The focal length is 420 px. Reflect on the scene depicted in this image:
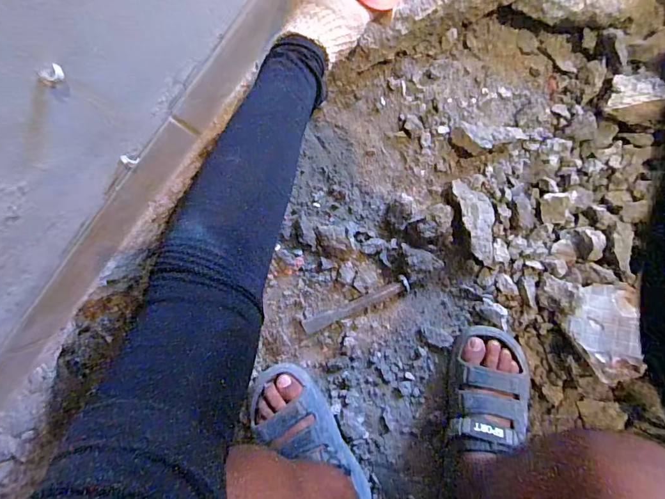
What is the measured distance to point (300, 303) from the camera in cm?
64.1

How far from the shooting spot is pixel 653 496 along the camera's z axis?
0.227m

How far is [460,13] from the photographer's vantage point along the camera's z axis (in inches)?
22.62

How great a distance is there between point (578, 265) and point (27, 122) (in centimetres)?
64.3

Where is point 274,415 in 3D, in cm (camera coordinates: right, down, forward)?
(-8.1, 23.8, 60.9)

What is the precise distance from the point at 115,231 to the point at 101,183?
120 mm

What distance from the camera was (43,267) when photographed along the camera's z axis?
17.73 inches

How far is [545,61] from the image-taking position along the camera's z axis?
0.609 metres

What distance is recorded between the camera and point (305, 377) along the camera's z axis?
63.8 centimetres

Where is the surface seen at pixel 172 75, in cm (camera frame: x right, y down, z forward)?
(-15.5, -17.0, 42.1)

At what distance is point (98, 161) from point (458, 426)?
0.538 meters

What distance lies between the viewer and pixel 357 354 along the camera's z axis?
64.8 cm

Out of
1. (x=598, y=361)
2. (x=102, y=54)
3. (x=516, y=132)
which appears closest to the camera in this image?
(x=102, y=54)

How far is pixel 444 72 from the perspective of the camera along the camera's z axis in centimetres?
61.2

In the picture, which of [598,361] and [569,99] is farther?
[569,99]

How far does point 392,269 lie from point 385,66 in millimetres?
298

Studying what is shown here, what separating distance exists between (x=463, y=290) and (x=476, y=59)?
34.5 cm

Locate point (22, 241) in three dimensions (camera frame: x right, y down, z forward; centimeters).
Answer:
(-27.5, -0.7, 39.0)

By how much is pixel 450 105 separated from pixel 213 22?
0.354m

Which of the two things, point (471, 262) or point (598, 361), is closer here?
point (598, 361)

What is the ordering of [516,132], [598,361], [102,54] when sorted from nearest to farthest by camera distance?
[102,54], [598,361], [516,132]

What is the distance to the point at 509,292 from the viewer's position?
0.615 metres

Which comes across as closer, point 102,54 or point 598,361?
point 102,54
